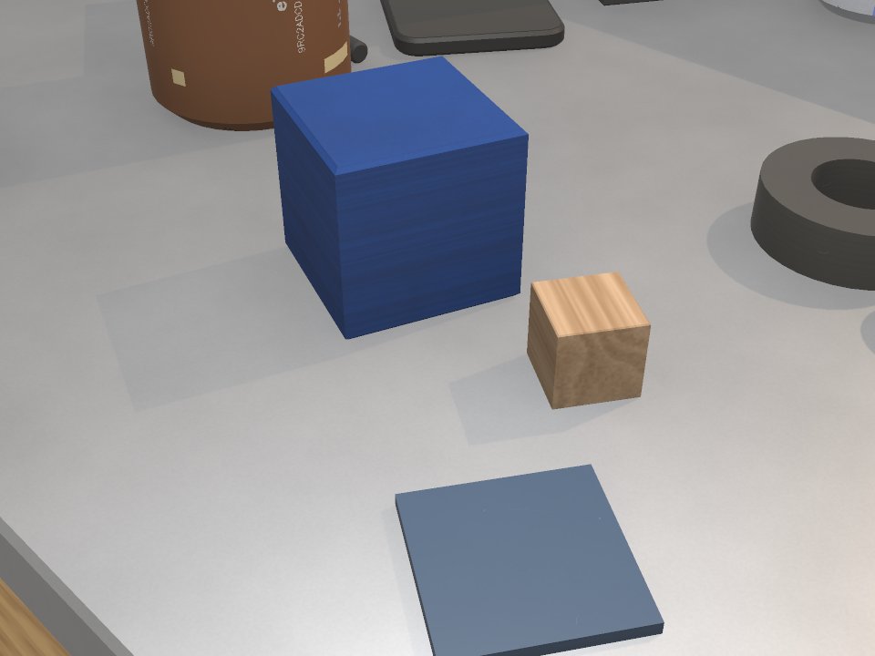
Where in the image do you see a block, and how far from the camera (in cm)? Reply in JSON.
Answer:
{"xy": [400, 192], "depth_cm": 29.2}

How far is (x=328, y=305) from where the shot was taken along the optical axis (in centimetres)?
32.1

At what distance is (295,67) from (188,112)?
0.04 metres

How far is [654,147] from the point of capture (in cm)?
40.7

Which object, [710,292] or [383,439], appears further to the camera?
[710,292]

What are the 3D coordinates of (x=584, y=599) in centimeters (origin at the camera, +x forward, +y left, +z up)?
(23.6, -3.1, -5.8)

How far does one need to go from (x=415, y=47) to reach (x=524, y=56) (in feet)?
0.15

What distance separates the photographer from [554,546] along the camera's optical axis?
24.8cm

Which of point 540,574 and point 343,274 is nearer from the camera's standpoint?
point 540,574

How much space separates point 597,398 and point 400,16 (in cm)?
25.6

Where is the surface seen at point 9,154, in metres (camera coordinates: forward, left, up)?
(0.403, 0.156, 0.063)

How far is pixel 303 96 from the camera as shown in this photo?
0.32 metres

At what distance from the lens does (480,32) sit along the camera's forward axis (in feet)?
1.55

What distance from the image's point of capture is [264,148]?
407 mm

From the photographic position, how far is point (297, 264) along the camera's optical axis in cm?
34.6

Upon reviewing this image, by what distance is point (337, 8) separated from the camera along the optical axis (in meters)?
0.41

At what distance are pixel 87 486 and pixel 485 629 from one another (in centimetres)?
10.5

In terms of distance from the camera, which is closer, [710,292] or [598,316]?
[598,316]
